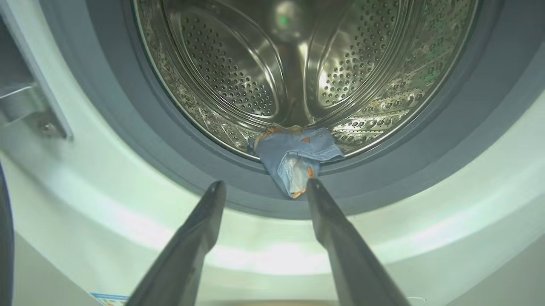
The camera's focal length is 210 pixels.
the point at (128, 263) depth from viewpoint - 22.2 centimetres.
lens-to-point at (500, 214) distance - 19.1 centimetres.
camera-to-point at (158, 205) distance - 19.8 centimetres.
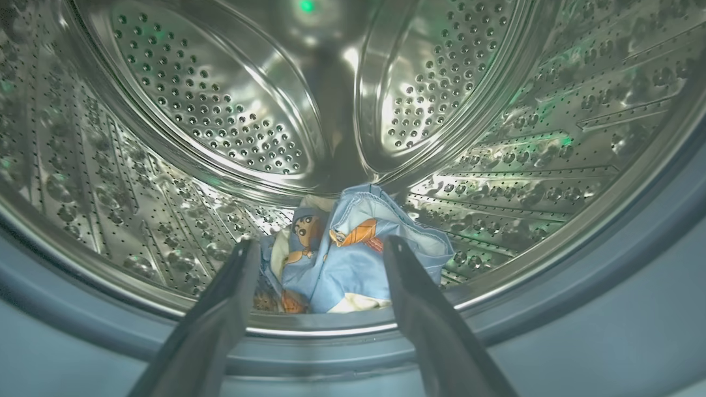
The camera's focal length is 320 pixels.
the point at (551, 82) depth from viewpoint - 33.5 centimetres.
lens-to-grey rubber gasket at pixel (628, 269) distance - 15.7 centimetres.
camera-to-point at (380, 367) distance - 19.2 centimetres.
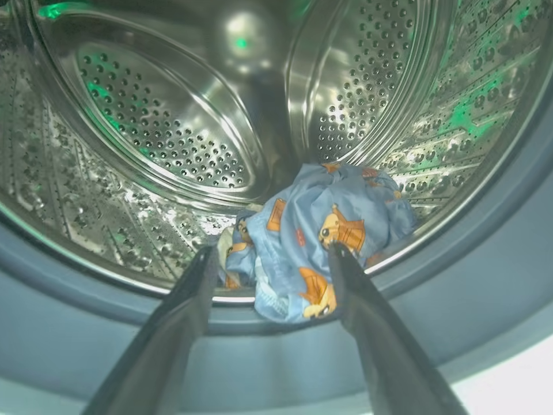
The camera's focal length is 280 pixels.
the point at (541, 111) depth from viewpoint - 14.0 centimetres.
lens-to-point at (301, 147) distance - 44.4 centimetres.
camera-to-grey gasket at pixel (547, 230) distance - 12.9 centimetres.
